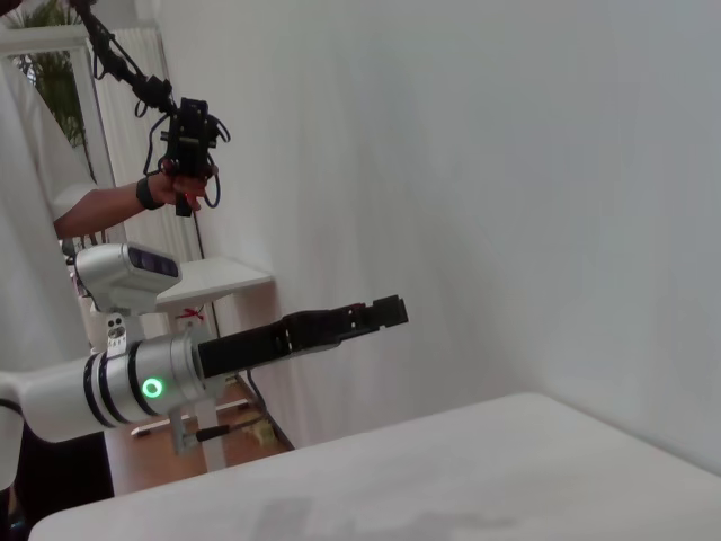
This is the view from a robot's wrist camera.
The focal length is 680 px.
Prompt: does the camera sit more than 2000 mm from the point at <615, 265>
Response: No.

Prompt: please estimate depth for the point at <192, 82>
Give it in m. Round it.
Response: 2.52

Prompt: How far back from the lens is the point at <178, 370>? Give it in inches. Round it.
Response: 16

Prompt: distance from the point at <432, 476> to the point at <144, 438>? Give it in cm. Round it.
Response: 233

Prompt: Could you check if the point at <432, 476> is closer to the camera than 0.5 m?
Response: No.

